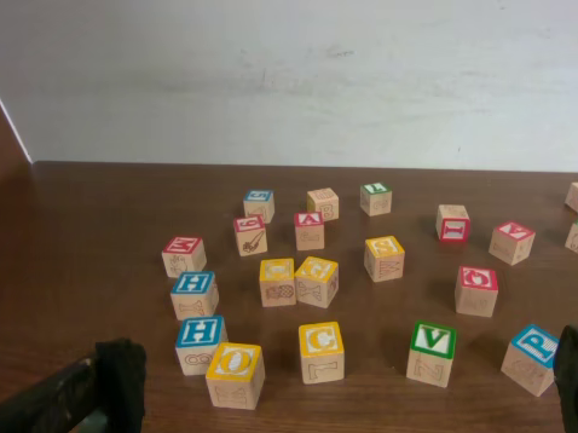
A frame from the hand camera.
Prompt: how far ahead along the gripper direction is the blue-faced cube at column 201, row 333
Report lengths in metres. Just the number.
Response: 0.149

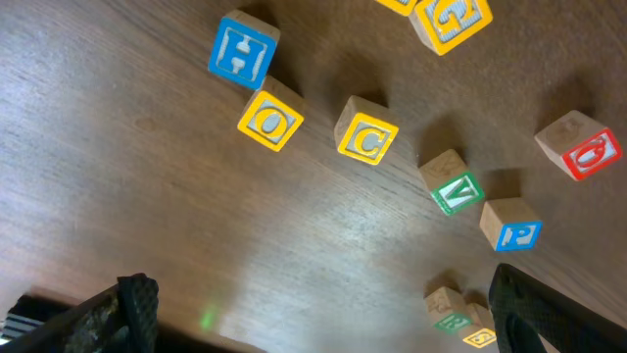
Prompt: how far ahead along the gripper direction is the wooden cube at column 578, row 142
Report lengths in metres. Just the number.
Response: 0.124

